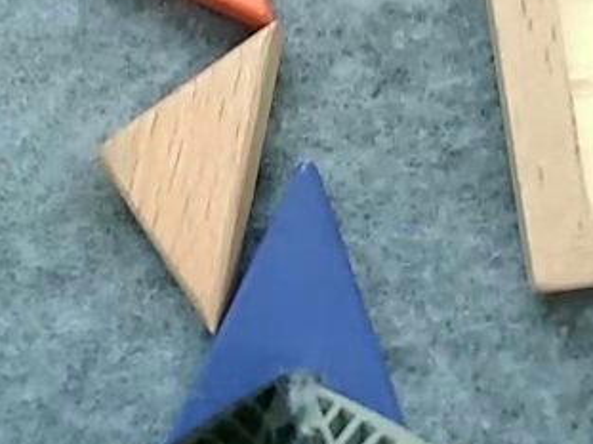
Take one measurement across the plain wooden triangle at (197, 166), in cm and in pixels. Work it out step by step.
Physical size ≈ 2.4 cm
Edges: (103, 145), (256, 179)
Size in the image = √((256 - 103)² + (179 - 145)²) = 157 px
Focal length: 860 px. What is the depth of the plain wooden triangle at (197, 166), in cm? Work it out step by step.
Distance from the camera = focal length × physical size / size in the image = 860 × 2.4 / 157 = 13.1 cm
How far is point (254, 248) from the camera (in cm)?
13.9
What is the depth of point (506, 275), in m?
0.13
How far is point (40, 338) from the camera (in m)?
0.14
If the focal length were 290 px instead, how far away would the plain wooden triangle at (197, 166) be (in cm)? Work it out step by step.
Distance from the camera = focal length × physical size / size in the image = 290 × 2.4 / 157 = 4.4 cm
